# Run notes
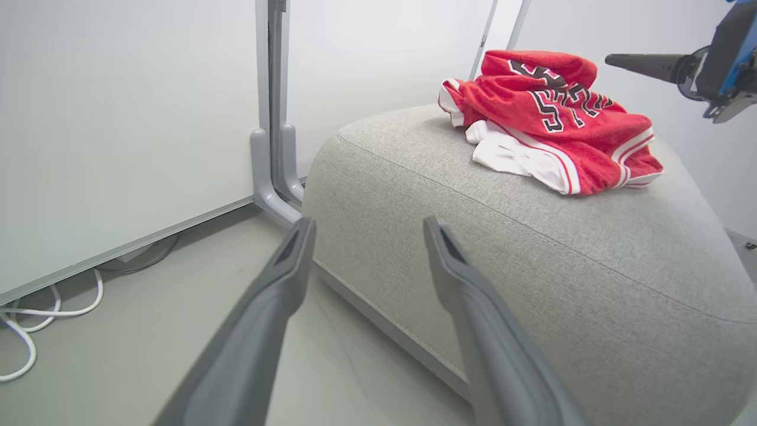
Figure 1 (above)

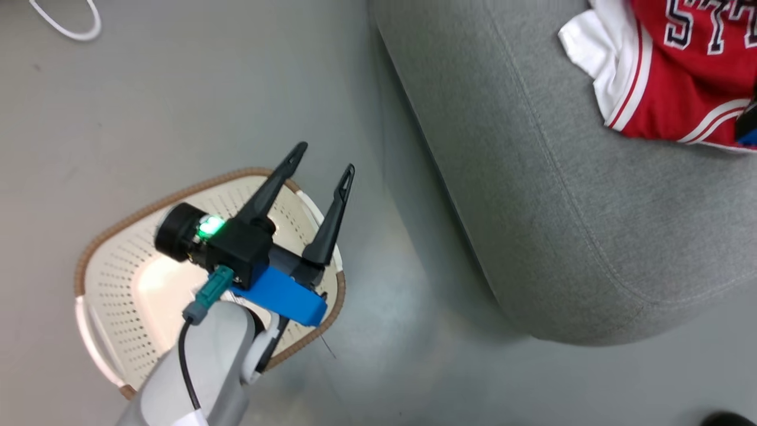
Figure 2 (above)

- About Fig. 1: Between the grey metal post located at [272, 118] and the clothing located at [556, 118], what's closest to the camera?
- the clothing
